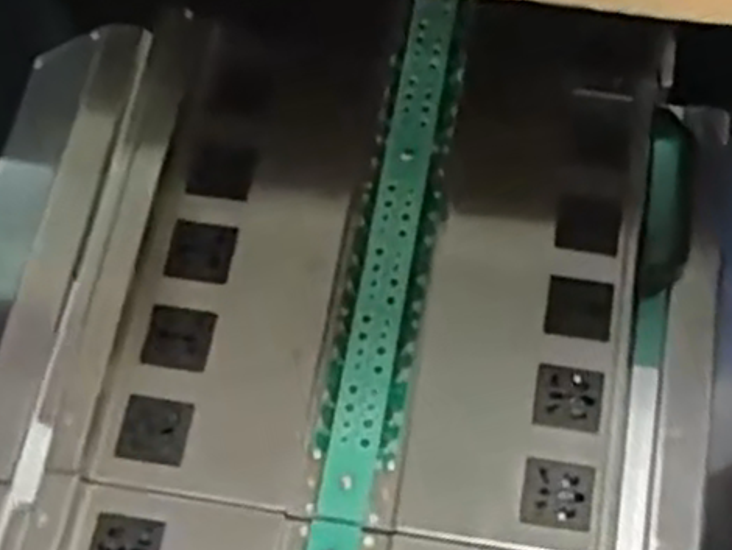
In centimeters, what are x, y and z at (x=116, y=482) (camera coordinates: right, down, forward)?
(-15.0, 12.5, 68.2)

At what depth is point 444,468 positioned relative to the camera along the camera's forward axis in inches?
26.76

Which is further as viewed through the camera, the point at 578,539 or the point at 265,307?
the point at 265,307

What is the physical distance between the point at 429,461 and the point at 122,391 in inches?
7.70

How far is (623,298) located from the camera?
0.700m

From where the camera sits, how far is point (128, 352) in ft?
2.321

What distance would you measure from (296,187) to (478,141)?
0.457 ft

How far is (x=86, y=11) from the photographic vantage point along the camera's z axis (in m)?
0.814

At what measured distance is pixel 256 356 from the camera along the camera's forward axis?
712 mm

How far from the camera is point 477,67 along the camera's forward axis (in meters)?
0.792

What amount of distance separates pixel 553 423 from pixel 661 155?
20.9 centimetres

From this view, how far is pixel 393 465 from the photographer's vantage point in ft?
2.263

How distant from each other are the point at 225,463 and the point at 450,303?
0.173 m

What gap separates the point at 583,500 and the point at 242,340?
23.7 cm

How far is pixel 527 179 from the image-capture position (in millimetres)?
744

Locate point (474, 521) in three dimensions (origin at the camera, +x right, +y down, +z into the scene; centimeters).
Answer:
(6.6, 14.9, 66.7)

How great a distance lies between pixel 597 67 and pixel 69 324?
40.6cm

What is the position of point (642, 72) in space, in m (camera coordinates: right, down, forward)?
(0.201, -0.147, 0.782)

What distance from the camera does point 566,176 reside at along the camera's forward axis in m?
0.735
